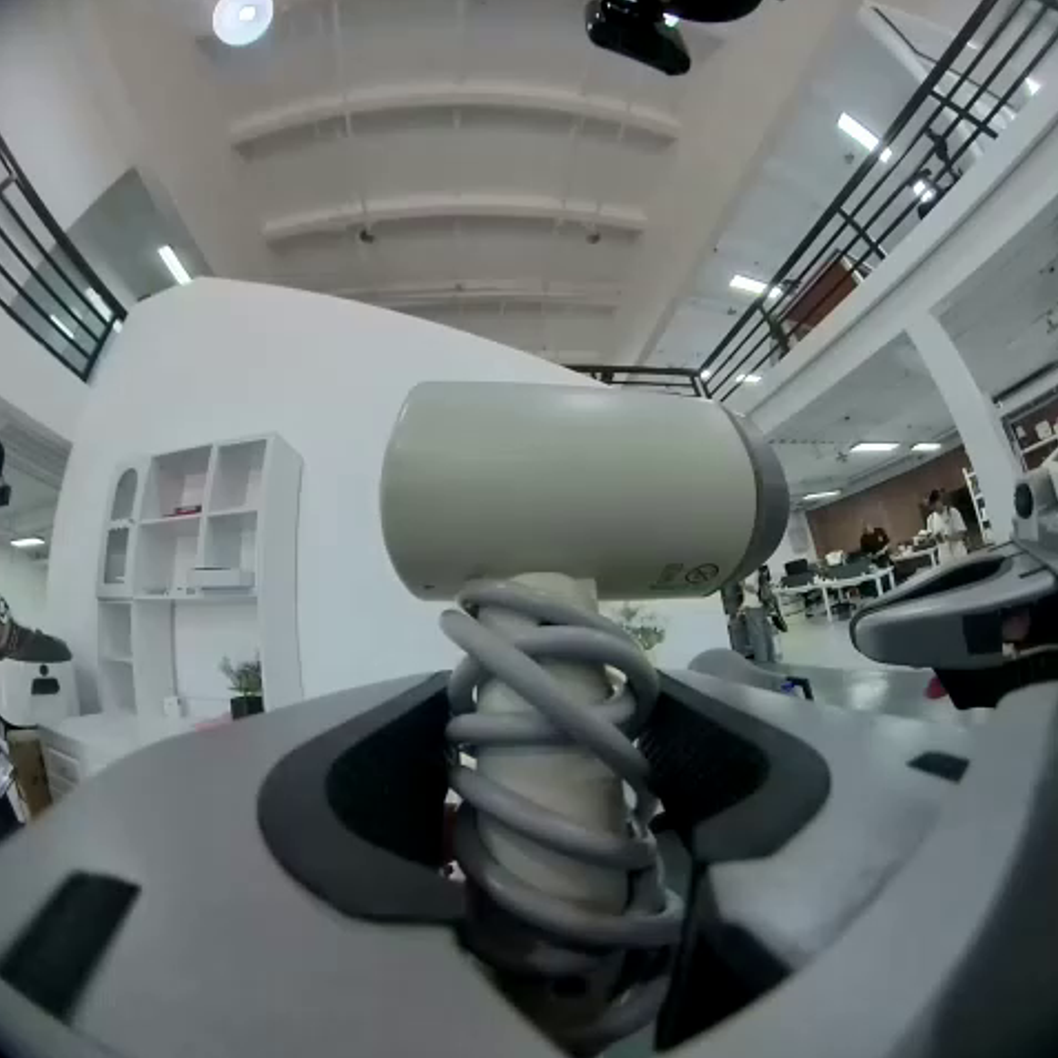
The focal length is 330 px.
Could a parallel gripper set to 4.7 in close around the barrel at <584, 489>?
yes
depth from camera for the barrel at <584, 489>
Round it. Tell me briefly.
4 in from the camera.
